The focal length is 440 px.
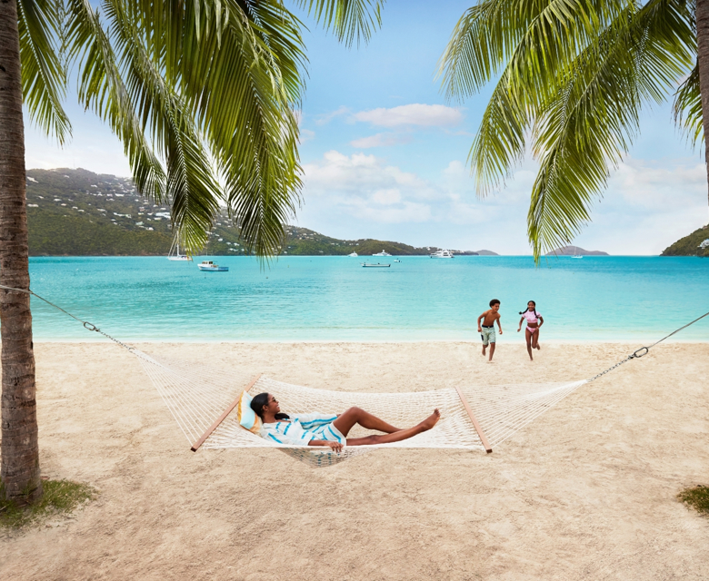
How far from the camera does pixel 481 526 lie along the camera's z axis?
6.45ft

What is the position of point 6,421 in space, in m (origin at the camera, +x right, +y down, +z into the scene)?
(-1.50, 0.57, 1.91)

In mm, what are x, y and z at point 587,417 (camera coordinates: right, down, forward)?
(1815, 987, 3430)

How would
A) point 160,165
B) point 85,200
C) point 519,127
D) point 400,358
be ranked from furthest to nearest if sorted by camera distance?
point 85,200 → point 400,358 → point 160,165 → point 519,127

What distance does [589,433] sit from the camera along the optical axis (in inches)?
122

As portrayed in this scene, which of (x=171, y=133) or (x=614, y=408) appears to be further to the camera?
(x=614, y=408)

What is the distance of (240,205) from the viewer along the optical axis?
2035mm

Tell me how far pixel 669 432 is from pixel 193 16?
374cm

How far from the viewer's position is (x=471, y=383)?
176 inches

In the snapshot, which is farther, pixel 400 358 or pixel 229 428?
pixel 400 358

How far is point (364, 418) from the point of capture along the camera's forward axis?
2377 mm

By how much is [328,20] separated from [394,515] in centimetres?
240

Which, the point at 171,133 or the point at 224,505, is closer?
the point at 224,505

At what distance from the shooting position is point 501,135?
3002 mm

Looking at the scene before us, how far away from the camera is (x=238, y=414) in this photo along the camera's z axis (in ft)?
7.81

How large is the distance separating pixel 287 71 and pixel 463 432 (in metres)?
1.96

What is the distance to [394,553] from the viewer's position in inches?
70.7

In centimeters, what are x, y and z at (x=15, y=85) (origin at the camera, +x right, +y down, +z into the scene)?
(-141, -85, 183)

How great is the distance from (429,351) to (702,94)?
441 cm

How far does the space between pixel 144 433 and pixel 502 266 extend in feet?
197

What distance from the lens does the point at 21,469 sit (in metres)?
1.95

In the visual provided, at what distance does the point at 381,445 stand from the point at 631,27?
2.91 metres

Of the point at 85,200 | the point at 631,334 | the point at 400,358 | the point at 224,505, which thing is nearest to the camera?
the point at 224,505
